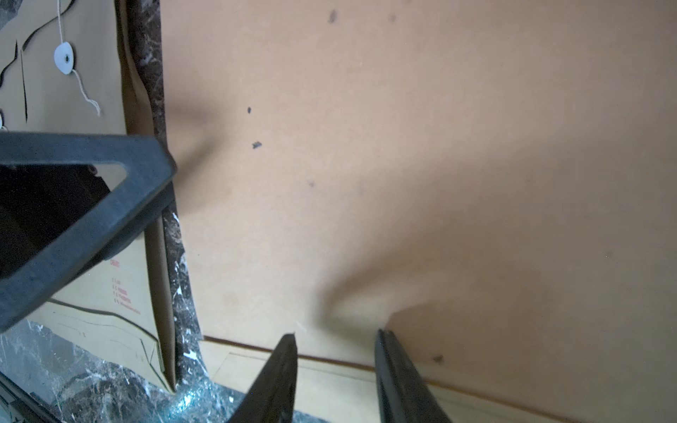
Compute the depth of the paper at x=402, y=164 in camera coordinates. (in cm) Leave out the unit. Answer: 8.6
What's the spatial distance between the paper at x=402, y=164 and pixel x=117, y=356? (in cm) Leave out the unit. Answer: 27.3
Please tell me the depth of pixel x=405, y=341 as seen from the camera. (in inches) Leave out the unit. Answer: 3.5
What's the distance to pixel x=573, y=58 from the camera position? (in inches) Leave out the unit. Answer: 2.6
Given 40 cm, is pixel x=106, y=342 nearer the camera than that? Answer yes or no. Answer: Yes
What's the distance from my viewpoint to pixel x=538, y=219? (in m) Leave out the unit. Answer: 0.070
